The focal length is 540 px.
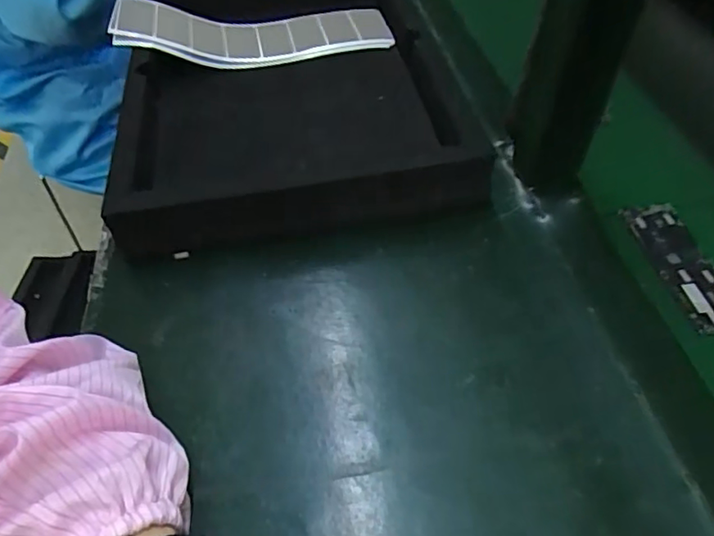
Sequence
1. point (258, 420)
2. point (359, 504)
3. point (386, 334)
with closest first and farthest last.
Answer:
point (359, 504) → point (258, 420) → point (386, 334)

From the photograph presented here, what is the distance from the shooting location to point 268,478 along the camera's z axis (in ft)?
1.013

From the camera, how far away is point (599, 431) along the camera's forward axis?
0.318m

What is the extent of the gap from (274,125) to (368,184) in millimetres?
147

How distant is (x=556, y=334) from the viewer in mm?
359

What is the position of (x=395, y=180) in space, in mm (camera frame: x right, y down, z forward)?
(28, -65, 406)

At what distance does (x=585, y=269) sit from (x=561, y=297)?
0.107 feet

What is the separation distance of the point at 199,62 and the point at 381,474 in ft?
1.530

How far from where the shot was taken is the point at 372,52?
0.601 m

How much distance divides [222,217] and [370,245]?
0.373 ft

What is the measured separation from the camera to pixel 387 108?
1.702ft

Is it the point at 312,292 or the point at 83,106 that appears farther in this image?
the point at 83,106

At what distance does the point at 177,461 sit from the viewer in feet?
0.937

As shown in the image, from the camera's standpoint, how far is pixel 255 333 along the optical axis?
14.79 inches

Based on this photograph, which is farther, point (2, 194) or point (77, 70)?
point (2, 194)

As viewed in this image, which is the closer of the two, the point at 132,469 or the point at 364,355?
the point at 132,469

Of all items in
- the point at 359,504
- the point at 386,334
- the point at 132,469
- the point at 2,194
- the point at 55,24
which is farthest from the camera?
the point at 2,194

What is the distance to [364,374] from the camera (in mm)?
351

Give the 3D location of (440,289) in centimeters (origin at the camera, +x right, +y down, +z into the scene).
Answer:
(6.0, 1.6, 39.3)

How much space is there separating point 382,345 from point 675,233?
0.245 metres

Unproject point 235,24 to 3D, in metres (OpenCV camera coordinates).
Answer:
(-0.141, -0.282, 0.630)

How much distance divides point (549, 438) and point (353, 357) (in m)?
0.128

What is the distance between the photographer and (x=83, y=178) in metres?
0.882
